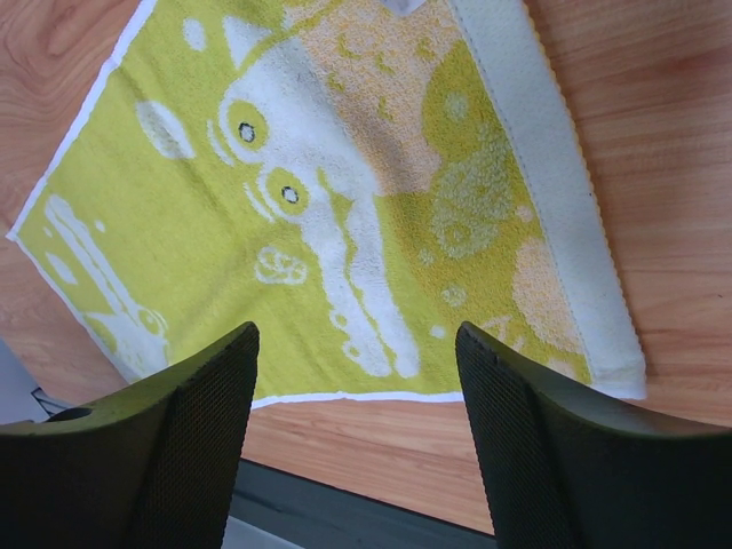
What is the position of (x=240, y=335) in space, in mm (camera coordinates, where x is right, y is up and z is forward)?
(-34, -18, 127)

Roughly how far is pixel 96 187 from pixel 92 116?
2.25 inches

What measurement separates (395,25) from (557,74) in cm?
5.7

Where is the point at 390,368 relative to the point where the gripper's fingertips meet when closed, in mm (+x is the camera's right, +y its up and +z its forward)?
(18, -33, 98)

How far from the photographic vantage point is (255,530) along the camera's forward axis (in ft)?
1.672

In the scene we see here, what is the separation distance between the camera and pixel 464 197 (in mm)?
172

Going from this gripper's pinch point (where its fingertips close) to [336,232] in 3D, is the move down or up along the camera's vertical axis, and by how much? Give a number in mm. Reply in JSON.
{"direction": "up", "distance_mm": 40}

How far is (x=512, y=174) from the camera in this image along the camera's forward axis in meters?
0.159

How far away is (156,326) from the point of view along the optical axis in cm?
37.1

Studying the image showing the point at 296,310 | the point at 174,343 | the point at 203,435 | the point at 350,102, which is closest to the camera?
the point at 203,435

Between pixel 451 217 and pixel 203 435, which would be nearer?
pixel 203 435

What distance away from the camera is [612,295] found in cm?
16.3

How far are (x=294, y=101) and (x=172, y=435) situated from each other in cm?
14.9

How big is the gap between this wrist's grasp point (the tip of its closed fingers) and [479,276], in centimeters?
6.7

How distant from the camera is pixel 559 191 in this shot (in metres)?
0.154

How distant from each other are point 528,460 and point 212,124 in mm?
204

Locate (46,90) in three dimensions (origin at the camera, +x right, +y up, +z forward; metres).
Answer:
(-0.199, 0.115, 0.277)

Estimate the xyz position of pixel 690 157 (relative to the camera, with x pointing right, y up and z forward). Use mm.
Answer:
(98, 34, 130)

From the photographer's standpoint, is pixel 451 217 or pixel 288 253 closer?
pixel 451 217

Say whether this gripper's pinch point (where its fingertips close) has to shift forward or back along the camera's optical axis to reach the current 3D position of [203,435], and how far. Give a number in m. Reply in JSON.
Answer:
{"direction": "back", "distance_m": 0.054}

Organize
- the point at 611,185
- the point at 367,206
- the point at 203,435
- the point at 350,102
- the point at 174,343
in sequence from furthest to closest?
the point at 174,343, the point at 367,206, the point at 350,102, the point at 611,185, the point at 203,435

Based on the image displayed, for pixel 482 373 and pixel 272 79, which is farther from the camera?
pixel 272 79

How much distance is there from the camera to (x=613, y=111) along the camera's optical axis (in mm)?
134

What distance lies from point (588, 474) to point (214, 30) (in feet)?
0.682

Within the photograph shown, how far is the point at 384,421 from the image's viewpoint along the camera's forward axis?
27.8 cm

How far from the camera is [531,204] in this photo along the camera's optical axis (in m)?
0.161

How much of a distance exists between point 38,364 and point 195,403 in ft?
2.331
